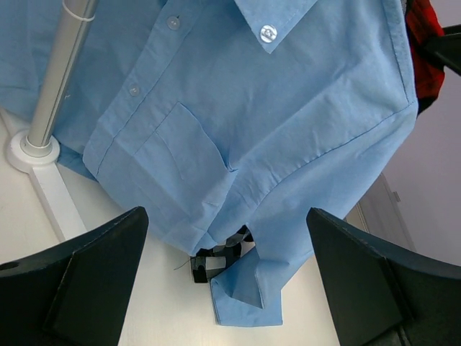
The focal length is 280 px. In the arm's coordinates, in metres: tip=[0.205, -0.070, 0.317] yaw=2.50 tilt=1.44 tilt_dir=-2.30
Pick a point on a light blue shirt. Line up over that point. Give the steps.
Light blue shirt: pixel (221, 115)
Going straight down, the gripper lands at: (93, 290)
Offset right in the image ≈ 0.031 m
Offset up in the image ≈ 0.133 m
Image right, in the arm's axes = (cos(yaw), sin(yaw)) = (cos(2.50), sin(2.50)) = (-0.801, 0.598)
Image up, in the arm's axes = (-sin(yaw), cos(yaw)) = (-0.598, -0.801)
Move = offset right * image right + offset up * image up = 0.031 * (-0.801, 0.598) + 0.133 * (-0.598, -0.801) = (-0.104, -0.088) m
New position = tip + move = (0.205, -0.070) + (-0.104, -0.088) = (0.101, -0.158) m
Length of the move = sqrt((-0.104)^2 + (-0.088)^2) = 0.136 m
Lined up to begin with (within 0.02 m)? 0.136 >= 0.02, so no
